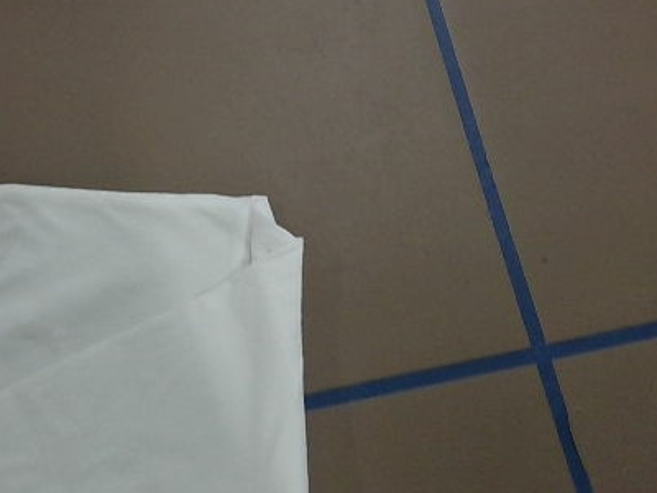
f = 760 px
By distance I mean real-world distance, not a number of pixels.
<question>Calculate the distance from point (145,140) to point (616,87). Answer in a sentence.</question>
<answer>A straight line from point (145,140) to point (616,87) would be 13.3 inches long.</answer>
<question>i need the depth for point (488,4)
Answer in a sentence.</question>
<answer>Point (488,4) lies at roughly 22.4 inches from the camera.</answer>
<question>Depth to point (437,387), please. Answer in a sentence.</question>
<answer>The distance between the lens and point (437,387) is 18.9 inches.</answer>
<question>Find the depth of point (56,30). Answer in a sentence.</question>
<answer>The camera is separated from point (56,30) by 21.3 inches.</answer>
